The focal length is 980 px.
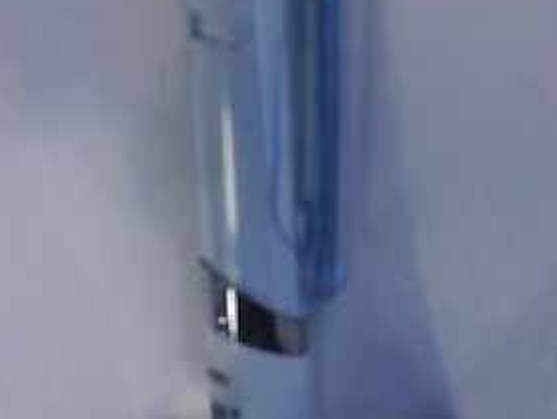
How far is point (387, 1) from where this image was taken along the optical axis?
0.338 feet

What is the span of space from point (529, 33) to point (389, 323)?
3.5 centimetres

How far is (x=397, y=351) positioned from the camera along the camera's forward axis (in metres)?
0.114

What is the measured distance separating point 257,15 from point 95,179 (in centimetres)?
2.9

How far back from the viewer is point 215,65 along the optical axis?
0.096 m

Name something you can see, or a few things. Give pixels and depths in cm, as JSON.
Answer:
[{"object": "blue-capped white pen", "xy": [265, 217], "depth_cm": 10.0}]

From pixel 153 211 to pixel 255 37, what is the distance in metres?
0.026

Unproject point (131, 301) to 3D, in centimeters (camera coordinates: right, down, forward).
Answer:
(-1.7, 1.1, 11.5)

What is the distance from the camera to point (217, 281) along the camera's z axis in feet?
0.336

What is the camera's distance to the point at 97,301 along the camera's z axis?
0.377ft

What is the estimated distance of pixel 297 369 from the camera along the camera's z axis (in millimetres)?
107

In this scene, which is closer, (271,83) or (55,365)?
(271,83)

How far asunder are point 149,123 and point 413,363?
0.134 feet

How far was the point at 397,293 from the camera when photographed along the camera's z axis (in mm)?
112

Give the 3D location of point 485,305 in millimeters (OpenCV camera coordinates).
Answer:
(24, 11, 111)

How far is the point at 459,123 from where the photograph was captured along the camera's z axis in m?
0.106

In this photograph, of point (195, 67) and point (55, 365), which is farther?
point (55, 365)
